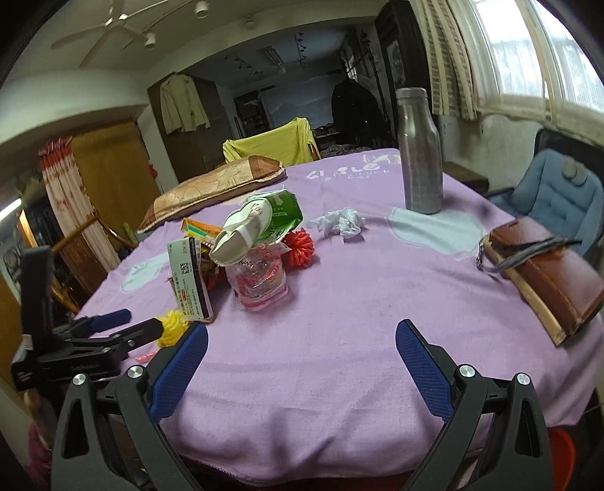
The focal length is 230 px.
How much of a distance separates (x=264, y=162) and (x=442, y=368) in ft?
2.751

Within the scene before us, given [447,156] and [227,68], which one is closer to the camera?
[447,156]

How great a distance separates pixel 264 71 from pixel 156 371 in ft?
16.971

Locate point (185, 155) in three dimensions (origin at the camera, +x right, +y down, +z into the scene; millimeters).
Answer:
(-1349, -1162, 2230)

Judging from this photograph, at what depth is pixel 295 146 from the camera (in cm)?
137.4

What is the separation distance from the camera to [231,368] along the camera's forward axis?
0.655 ft

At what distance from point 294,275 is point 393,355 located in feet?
0.570

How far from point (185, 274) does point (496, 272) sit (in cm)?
36.6

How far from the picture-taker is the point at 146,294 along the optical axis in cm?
37.1

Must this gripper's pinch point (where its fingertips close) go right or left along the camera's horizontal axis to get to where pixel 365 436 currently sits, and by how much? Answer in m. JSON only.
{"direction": "right", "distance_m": 0.040}

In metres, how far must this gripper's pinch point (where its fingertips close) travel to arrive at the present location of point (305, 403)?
0.075

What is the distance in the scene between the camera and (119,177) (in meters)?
1.741

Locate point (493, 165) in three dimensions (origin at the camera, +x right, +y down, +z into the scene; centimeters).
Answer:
(112.9, -54.7, 95.8)

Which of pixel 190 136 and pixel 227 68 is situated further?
pixel 227 68

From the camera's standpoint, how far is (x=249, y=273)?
242mm

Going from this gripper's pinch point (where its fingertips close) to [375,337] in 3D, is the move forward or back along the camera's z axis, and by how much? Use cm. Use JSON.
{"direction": "forward", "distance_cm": 6.4}

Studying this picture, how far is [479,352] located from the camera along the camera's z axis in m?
0.139

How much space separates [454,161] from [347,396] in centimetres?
189.3

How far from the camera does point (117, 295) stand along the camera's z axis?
1.323 ft

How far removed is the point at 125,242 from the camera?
40.10 inches

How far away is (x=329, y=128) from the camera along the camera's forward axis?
405.6 cm

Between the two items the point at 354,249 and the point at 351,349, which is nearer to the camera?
the point at 351,349

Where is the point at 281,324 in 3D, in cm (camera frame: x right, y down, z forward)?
(-2.3, 7.1, 24.0)

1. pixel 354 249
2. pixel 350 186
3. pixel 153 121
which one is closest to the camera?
pixel 354 249

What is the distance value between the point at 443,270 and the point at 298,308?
17.4cm

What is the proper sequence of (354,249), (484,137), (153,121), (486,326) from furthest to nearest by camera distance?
(153,121) → (484,137) → (354,249) → (486,326)

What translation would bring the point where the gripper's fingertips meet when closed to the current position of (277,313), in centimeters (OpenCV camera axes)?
(-3.1, 2.7, 12.8)
